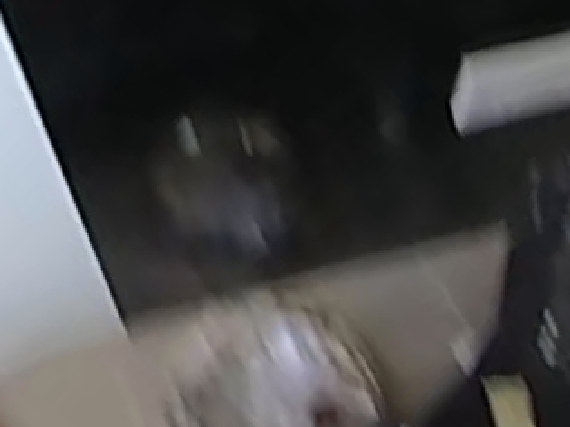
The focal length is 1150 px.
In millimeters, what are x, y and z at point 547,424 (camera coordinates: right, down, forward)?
(170, 137, 728)

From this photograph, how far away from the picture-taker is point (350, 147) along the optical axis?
1023 millimetres

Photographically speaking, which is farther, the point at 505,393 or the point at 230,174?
the point at 230,174

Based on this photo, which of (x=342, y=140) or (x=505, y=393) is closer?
(x=505, y=393)

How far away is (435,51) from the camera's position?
0.984 m

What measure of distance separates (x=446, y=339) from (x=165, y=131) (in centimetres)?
31.1

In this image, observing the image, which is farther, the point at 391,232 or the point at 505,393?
the point at 391,232

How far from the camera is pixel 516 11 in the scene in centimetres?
96.0

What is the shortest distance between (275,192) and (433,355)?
0.205 metres

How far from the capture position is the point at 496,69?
31.31 inches

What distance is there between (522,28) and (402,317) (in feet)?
0.904

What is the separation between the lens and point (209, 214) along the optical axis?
1038 millimetres

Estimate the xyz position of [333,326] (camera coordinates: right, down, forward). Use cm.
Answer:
(4.4, 10.1, 102.6)

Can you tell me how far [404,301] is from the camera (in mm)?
1031

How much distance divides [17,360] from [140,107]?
0.247m

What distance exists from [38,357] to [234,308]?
17.8 centimetres

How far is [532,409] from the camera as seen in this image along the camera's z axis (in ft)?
2.404

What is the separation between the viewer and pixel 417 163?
1020 mm

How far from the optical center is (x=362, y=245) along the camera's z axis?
1.039 m

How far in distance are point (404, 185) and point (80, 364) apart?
1.055 ft

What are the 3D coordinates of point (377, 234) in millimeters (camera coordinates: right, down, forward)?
(83, 19, 1037)
